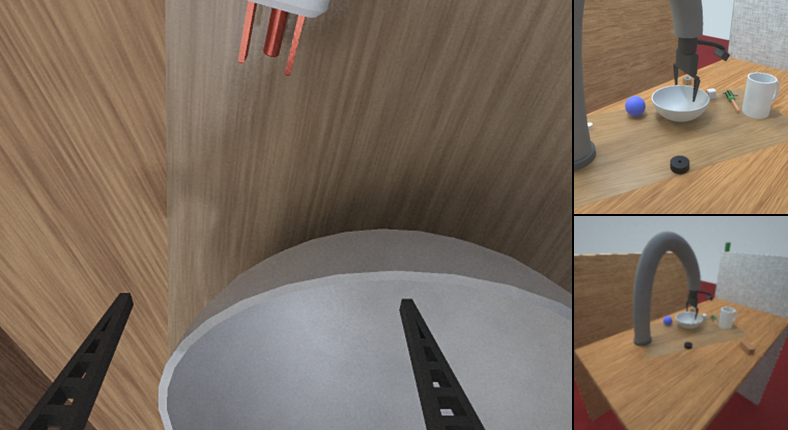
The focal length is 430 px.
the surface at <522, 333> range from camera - 0.172 m
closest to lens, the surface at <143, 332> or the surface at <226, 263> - the surface at <226, 263>
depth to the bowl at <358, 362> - 0.213 m
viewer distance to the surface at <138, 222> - 0.180 m
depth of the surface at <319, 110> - 0.144 m
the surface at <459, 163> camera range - 0.150 m
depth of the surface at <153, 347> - 0.230 m
